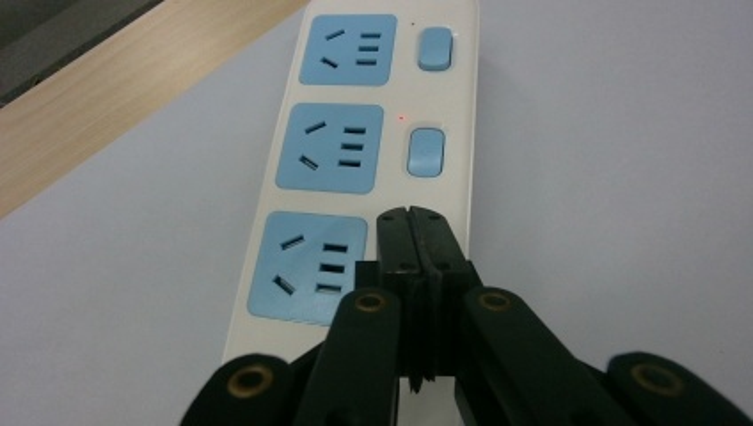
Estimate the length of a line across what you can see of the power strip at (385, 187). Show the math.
Real size ≈ 7.0 cm
Edge pixels: (269, 161), (470, 207)
Apparent size = √((470 - 269)² + (207 - 161)²) = 206 px
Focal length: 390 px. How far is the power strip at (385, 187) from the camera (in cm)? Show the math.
Depth = focal length × real size / apparent size = 390 × 7.0 / 206 = 13.3 cm
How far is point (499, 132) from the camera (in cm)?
16.7
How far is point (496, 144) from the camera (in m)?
0.165
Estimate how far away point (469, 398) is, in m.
0.072
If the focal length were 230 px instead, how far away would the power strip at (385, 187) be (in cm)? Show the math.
Depth = focal length × real size / apparent size = 230 × 7.0 / 206 = 7.8 cm
